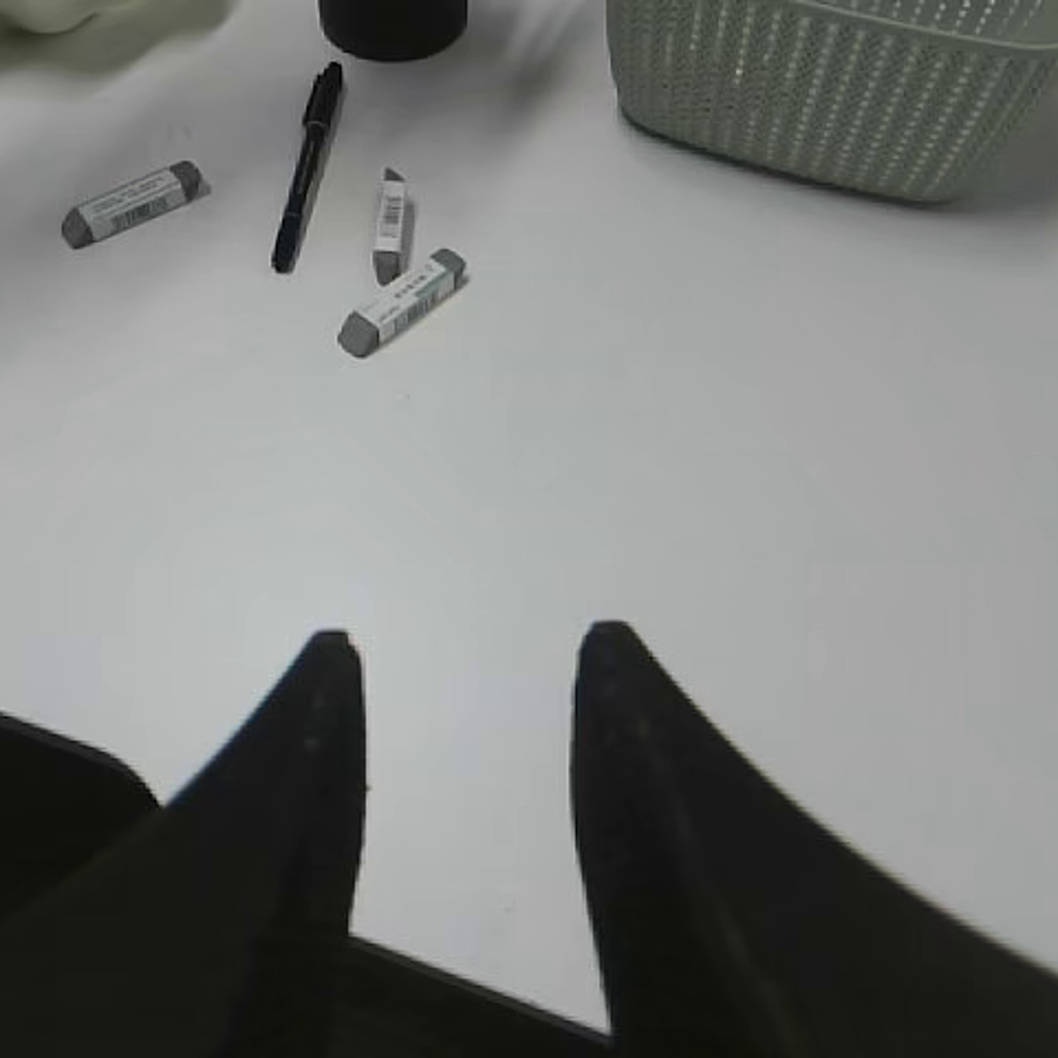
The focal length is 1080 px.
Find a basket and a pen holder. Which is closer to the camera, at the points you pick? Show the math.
Basket: pixel (884, 98), depth ≈ 44.1 cm
Pen holder: pixel (389, 31), depth ≈ 53.0 cm
Depths: 44.1 < 53.0
Closer: basket
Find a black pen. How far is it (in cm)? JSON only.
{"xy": [320, 111], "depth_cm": 50.5}
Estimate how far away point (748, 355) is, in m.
0.433
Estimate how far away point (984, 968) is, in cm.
6.2
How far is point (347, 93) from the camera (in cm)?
52.4
